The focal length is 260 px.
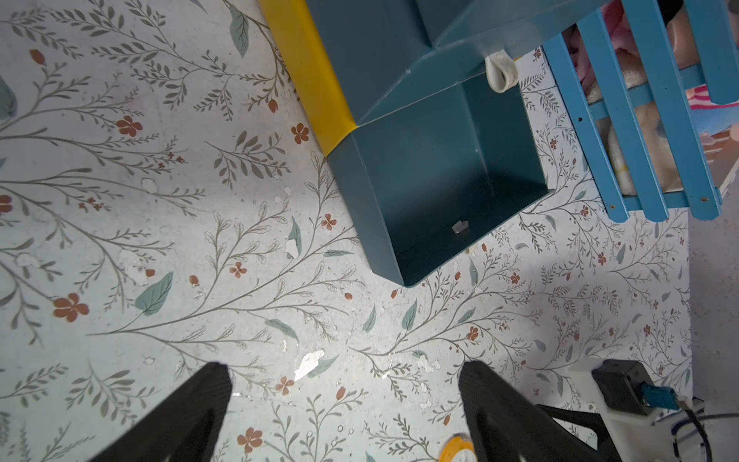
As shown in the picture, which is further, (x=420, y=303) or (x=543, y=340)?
(x=543, y=340)

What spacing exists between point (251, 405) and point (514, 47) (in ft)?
1.057

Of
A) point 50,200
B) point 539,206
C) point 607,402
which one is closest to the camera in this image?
point 50,200

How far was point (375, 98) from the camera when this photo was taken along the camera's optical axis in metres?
0.145

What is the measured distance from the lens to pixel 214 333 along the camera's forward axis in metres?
0.209

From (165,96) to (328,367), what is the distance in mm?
251

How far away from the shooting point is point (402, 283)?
0.653 ft

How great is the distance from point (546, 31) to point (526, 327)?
29.8 centimetres

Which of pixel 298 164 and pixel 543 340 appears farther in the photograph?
pixel 543 340

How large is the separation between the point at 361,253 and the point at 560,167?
309 millimetres

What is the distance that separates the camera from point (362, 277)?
0.828ft

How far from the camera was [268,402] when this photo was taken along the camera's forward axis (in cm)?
22.2

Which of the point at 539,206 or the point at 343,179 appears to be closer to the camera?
the point at 343,179

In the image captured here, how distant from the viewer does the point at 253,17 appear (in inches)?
8.76

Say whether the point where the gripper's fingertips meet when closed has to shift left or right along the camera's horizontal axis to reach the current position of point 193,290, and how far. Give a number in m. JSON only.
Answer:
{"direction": "left", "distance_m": 0.125}

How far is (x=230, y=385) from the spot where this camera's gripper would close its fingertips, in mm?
46

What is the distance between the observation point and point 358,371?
0.250 m

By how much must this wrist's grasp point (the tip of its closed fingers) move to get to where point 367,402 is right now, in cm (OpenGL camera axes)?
(1.6, -10.9, -15.7)

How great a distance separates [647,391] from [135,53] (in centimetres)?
48.8

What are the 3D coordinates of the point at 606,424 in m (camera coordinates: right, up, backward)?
(0.230, -0.164, -0.232)

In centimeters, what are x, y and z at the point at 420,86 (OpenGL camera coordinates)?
(4.1, 8.0, -15.4)

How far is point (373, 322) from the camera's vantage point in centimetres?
25.6

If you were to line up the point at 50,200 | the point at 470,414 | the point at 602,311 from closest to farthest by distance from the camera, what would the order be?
the point at 470,414 < the point at 50,200 < the point at 602,311

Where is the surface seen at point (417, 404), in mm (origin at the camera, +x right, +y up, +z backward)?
(69, -172, -271)

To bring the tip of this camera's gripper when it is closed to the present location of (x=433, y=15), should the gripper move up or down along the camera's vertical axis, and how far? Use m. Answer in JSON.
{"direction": "up", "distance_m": 0.130}

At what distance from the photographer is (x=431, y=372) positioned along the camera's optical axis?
10.89 inches

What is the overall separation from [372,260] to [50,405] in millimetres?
248
